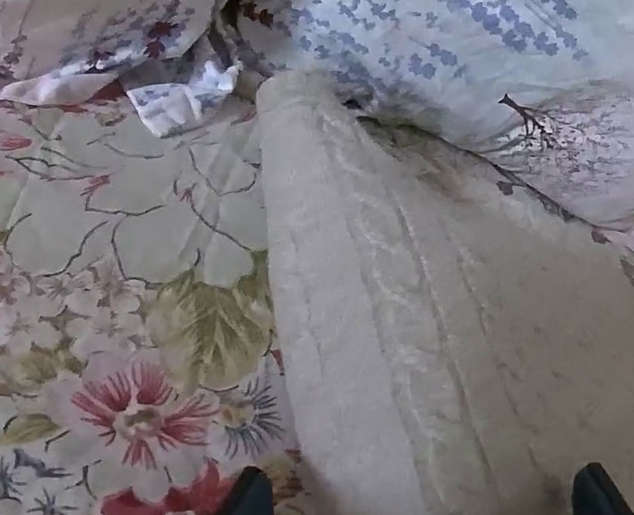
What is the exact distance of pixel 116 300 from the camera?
0.465 feet

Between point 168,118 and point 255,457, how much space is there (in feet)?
0.45

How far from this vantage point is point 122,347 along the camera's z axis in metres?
0.14

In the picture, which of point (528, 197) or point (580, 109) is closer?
point (580, 109)

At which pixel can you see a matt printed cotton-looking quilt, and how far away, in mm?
(27, 324), 122 mm

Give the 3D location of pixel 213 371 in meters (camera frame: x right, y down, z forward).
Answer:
(-0.033, 0.034, 0.149)

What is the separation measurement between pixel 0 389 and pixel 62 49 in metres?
0.13

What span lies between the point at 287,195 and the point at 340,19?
11.1 cm

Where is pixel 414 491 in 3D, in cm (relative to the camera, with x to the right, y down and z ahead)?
(2.2, 5.5, 10.6)

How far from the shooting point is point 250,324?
6.54 inches

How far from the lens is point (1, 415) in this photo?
10.5cm

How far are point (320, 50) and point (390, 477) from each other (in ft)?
0.66

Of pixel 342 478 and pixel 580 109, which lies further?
pixel 580 109

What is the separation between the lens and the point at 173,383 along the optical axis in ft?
0.46

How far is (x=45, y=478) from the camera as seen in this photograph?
0.339 feet

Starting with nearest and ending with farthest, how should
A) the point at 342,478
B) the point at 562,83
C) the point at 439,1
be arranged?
the point at 342,478
the point at 439,1
the point at 562,83

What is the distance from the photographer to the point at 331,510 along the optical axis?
117 millimetres

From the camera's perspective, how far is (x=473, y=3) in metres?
0.22
